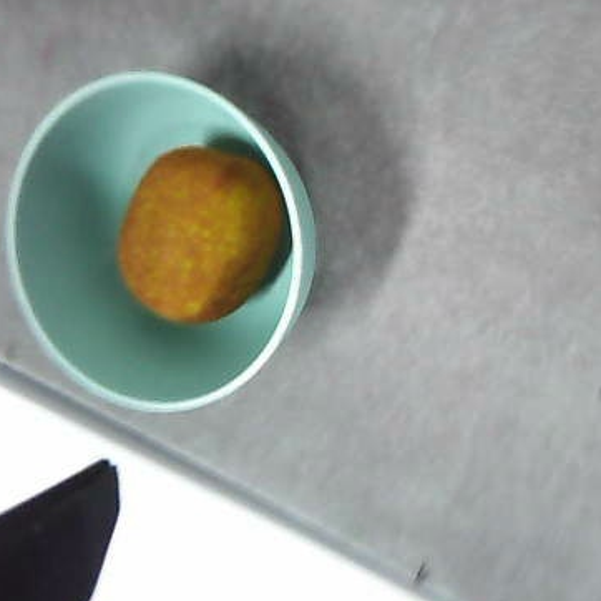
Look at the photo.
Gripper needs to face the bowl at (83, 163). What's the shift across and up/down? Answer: That's 12.2 centimetres to the left and 1.6 centimetres up.
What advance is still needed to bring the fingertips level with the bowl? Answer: That'd be 19.0 centimetres.
